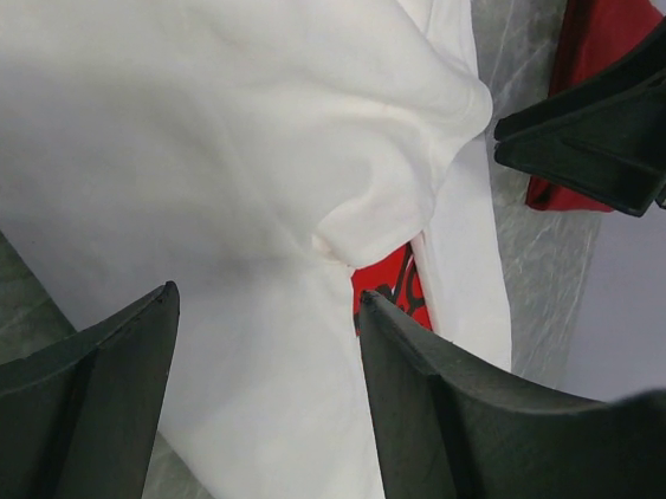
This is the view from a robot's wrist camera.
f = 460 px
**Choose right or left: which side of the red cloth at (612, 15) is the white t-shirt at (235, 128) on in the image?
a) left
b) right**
a

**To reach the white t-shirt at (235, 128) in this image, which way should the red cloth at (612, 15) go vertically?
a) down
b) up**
a

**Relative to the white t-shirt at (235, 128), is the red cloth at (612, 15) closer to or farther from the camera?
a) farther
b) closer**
a

